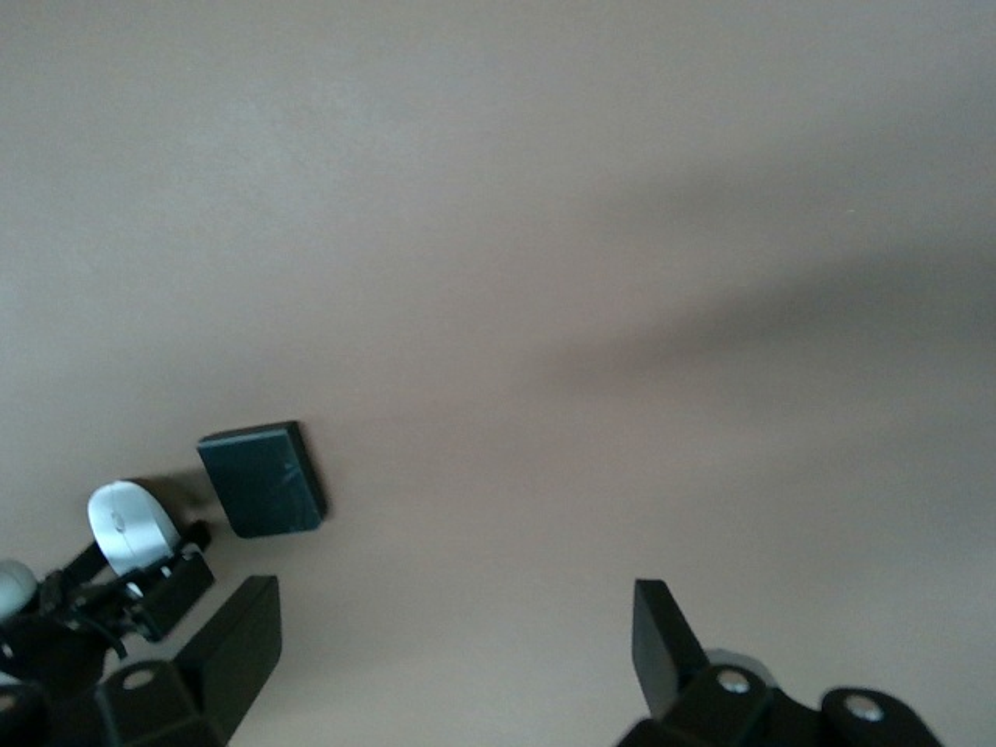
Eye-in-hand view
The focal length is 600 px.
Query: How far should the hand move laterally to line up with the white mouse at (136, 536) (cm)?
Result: Approximately 24.8 cm to the left.
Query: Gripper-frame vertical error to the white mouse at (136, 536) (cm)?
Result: The gripper should go 8.5 cm down.
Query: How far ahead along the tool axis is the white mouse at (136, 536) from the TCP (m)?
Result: Looks like 0.257 m.
